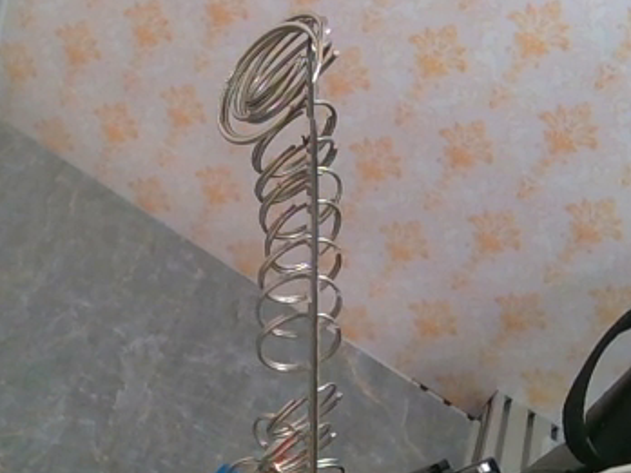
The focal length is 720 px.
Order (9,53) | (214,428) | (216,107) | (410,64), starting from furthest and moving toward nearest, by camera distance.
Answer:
(9,53), (216,107), (410,64), (214,428)

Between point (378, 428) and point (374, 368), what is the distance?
8.2cm

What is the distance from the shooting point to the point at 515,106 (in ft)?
2.23

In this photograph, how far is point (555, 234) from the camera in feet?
2.33

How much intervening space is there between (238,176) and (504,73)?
1.002ft

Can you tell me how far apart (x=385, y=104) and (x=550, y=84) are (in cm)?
15.6

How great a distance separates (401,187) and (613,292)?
0.24 metres

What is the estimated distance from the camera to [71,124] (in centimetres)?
85.4

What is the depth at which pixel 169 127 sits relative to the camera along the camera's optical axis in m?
0.81

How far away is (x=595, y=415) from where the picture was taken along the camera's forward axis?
0.27 meters

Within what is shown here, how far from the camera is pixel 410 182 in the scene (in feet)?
2.43

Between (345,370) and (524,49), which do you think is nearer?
(524,49)

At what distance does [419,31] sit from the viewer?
684mm

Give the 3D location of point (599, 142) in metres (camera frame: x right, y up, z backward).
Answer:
(0.261, 0.086, -0.666)

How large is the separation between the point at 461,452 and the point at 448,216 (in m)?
0.24

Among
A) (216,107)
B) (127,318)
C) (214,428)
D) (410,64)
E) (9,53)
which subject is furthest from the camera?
(9,53)

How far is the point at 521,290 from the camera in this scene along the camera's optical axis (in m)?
0.74

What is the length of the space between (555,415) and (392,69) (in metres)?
0.41

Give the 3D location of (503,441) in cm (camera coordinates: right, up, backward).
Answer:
(19.3, -21.1, -72.6)

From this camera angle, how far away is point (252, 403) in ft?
2.02

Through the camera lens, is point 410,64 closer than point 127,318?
No

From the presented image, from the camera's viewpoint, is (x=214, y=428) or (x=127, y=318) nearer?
(x=214, y=428)

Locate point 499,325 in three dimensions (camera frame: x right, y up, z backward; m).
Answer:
(0.197, -0.096, -0.764)
